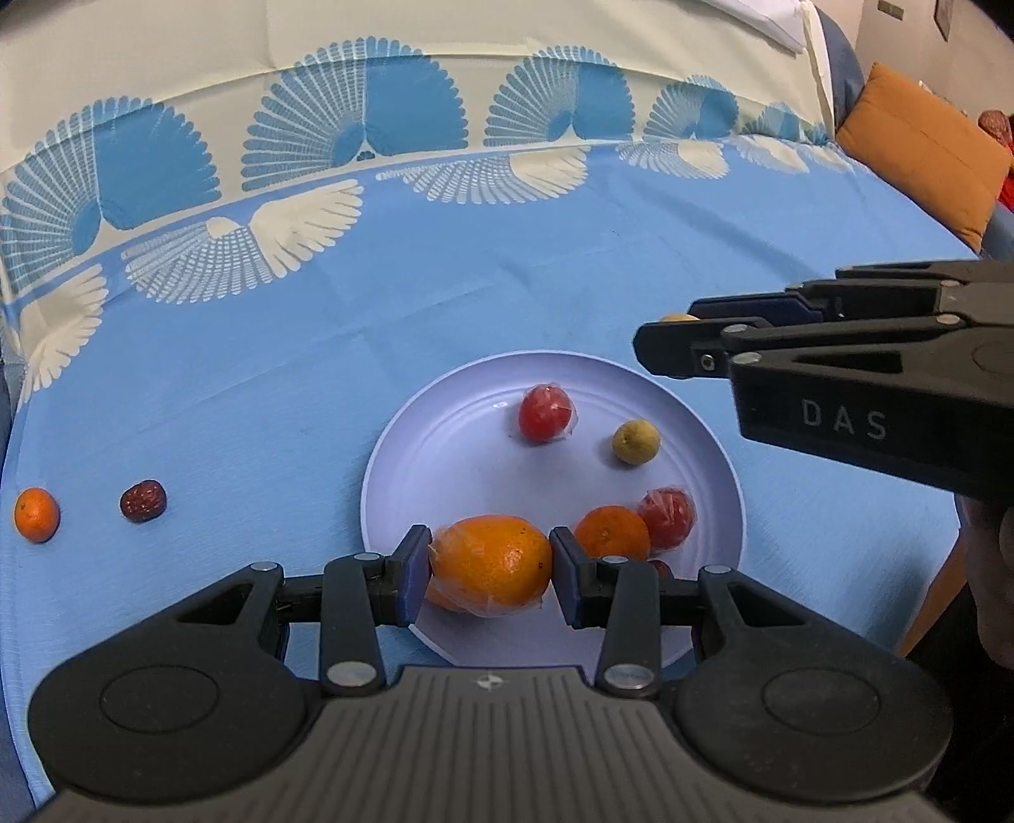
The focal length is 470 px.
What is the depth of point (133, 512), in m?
0.222
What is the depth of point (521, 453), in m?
0.276
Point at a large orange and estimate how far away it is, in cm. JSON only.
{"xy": [492, 558], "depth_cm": 13.1}
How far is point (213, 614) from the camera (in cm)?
7.2
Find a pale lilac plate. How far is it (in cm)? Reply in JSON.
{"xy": [444, 444], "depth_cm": 27.6}
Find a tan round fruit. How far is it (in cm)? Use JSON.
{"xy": [635, 442], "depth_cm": 25.9}
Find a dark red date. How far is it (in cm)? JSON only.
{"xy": [143, 502], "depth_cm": 22.4}
